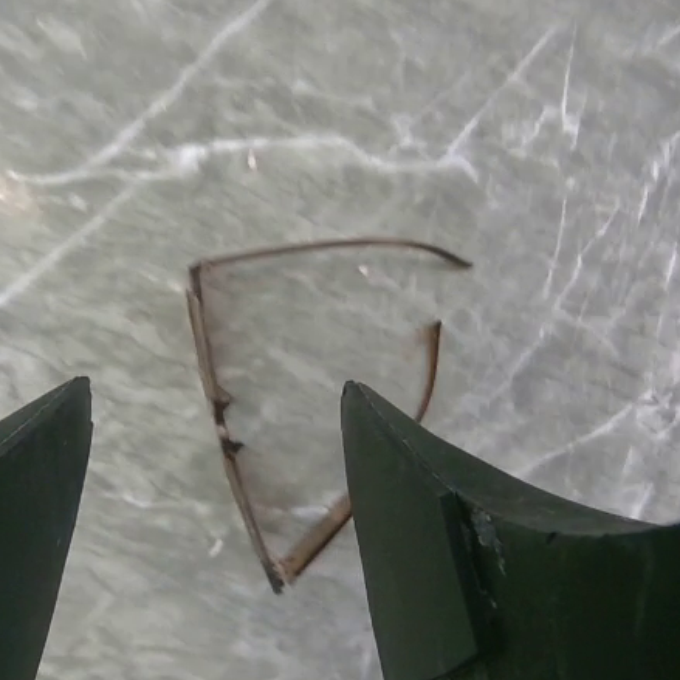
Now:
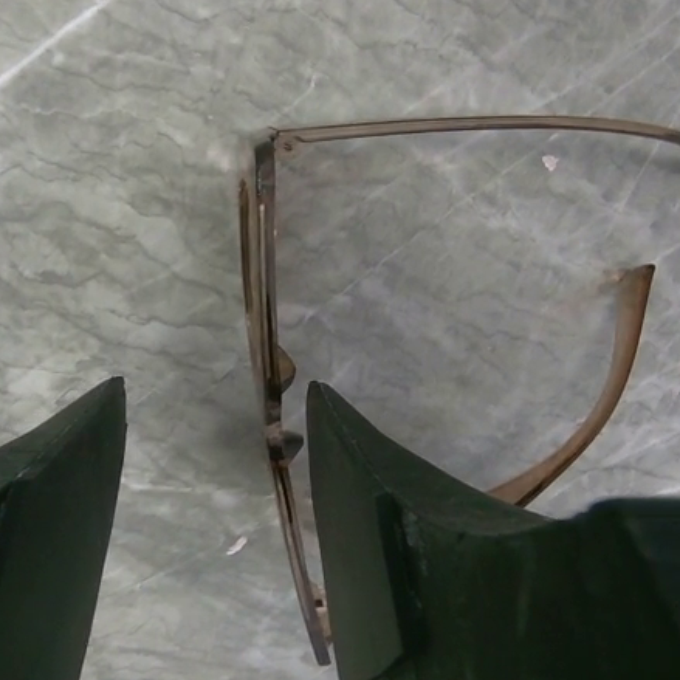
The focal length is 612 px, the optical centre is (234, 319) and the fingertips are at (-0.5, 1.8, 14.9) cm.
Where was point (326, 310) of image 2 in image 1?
[249, 369]
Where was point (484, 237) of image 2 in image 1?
[336, 315]
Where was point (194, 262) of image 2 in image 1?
[166, 348]
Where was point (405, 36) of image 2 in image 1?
[266, 214]
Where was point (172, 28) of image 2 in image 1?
[143, 222]
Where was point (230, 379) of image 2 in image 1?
[196, 420]
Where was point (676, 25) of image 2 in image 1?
[411, 193]
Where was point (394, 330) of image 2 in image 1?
[294, 378]
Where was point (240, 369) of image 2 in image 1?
[202, 413]
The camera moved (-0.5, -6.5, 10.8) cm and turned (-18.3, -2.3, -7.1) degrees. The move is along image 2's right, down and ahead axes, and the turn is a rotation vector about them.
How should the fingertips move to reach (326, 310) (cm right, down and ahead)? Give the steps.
Same point in image 1: (249, 369)
Lens distortion: small
With the camera's turn undone = (249, 369) rotated by (18.3, 2.3, 7.1) degrees = (280, 174)
Shift in y = 174 - 310 = -136 px
Pixels from centre = 174 - 319 = -145 px
Depth = (focal length * move down - pixels from centre * move ahead) / shift = (612 * (-6.5) - (-145) * 10.8) / (-136) = (-3978 - (-1566)) / (-136) = -2412 / (-136) = 17.7 cm
Right of the camera = (x - centre x) * depth / focal length = (326 - 234) * 17.7 / 612 = 2.7 cm
Down from the camera = (y - centre y) * depth / focal length = (310 - 319) * 17.7 / 612 = -0.3 cm
Offset = (right, down, depth) - fingertips = (2.7, -0.3, 17.7) - (-0.5, 1.8, 14.9) = (3.2, -2.1, 2.8) cm
Is that point where the fingertips would close? no
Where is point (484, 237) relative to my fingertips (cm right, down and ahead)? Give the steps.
Same point in image 1: (336, 315)
Lens distortion: small
With the camera's turn undone = (336, 315) rotated by (18.3, 2.3, 7.1) degrees = (380, 127)
Shift in y = 127 - 237 = -110 px
Pixels from centre = 127 - 319 = -192 px
Depth = (focal length * move down - pixels from centre * move ahead) / shift = (612 * (-6.5) - (-192) * 10.8) / (-110) = (-3978 - (-2073.6)) / (-110) = -1904.4 / (-110) = 17.3 cm
Right of the camera = (x - centre x) * depth / focal length = (484 - 234) * 17.3 / 612 = 7.1 cm
Down from the camera = (y - centre y) * depth / focal length = (237 - 319) * 17.3 / 612 = -2.3 cm
Offset = (right, down, depth) - fingertips = (7.1, -2.3, 17.3) - (-0.5, 1.8, 14.9) = (7.6, -4.1, 2.4) cm
Is that point where the fingertips would close? no
